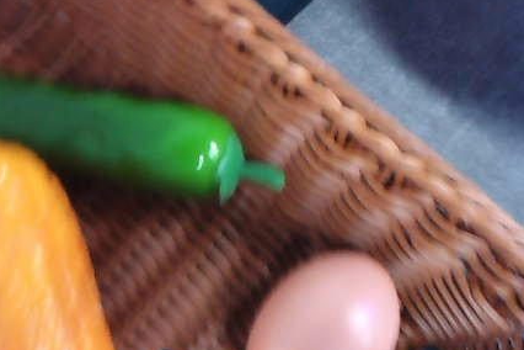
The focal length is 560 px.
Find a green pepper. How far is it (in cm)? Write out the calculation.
Position in the image: (165, 146)
Endpoints: (80, 169), (95, 91)
Apparent size = √((95 - 80)² + (169 - 91)²) = 79 px
Real size ≈ 2.7 cm
Distance = focal length · real size / apparent size = 560 · 2.7 / 79 = 19.1 cm
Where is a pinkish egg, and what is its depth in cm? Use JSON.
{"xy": [324, 333], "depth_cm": 17.3}
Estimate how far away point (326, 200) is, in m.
0.194
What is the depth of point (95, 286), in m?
0.185
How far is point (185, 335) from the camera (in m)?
0.208
